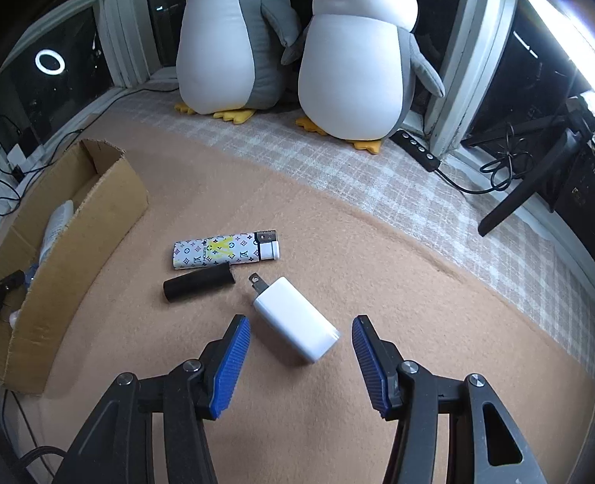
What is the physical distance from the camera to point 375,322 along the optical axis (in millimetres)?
152

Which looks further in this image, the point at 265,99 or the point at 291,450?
the point at 265,99

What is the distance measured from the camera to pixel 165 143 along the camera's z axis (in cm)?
26.0

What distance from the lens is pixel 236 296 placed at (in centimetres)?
16.0

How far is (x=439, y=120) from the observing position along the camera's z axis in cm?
22.8

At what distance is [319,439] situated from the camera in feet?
0.363

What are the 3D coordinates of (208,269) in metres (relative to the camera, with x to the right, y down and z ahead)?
(-0.061, 0.018, 0.155)

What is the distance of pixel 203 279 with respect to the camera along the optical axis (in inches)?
5.98

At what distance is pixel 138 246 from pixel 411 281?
9.17 inches

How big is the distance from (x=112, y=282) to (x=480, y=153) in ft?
1.473

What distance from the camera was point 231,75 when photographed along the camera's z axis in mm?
226

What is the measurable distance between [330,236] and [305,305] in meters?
0.077

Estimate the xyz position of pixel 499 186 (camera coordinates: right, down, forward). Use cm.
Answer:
(21.5, -6.5, 18.2)

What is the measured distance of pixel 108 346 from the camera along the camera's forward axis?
0.435 feet

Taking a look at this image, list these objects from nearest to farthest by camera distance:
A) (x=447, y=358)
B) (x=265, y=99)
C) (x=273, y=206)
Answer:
(x=447, y=358)
(x=273, y=206)
(x=265, y=99)

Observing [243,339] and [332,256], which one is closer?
[243,339]

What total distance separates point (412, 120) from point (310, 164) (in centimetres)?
17.2

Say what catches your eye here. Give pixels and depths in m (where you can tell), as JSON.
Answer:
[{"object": "patterned lighter", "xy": [226, 250], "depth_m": 0.167}, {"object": "white charger", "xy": [295, 318], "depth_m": 0.119}, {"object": "black cylinder", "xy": [199, 285], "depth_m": 0.151}, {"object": "black stand", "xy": [531, 183]}, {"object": "power strip", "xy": [417, 148], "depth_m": 0.245}]
